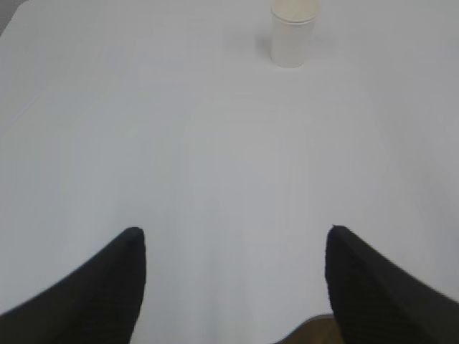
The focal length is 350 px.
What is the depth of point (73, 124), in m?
0.470
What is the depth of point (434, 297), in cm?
7.5
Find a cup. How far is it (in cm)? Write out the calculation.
Location: (292, 32)
Edge pixels: (271, 33), (311, 34)
Apparent size = √((311 − 271)² + (34 − 33)²) = 40 px
Physical size ≈ 5.7 cm
Distance from the camera = focal length × physical size / apparent size = 350 × 5.7 / 40 = 49.9 cm
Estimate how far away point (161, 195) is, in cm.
40.3
